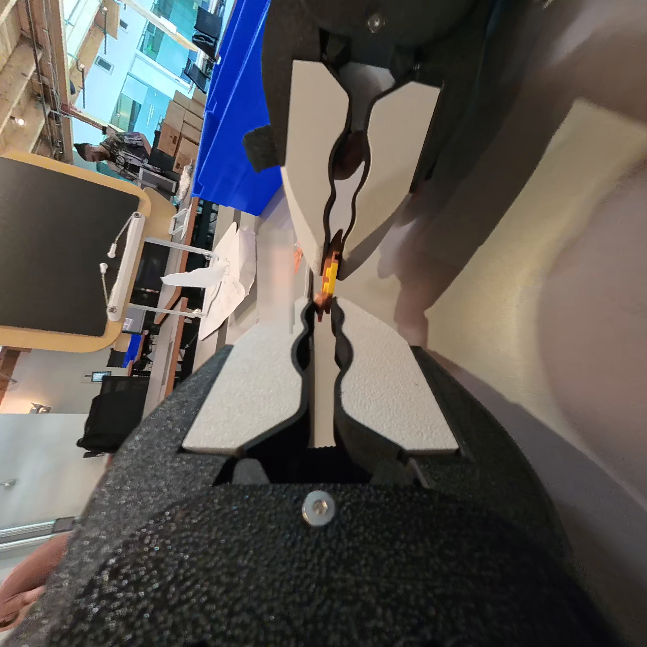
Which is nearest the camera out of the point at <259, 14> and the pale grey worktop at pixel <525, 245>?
The pale grey worktop at pixel <525, 245>

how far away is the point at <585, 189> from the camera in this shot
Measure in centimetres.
11.8 centimetres

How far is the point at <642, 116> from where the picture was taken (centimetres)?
10.8 centimetres

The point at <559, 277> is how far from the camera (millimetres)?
119 millimetres

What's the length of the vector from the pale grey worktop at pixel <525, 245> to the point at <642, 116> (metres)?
0.058 metres

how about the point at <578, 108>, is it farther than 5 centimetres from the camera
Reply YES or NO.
YES

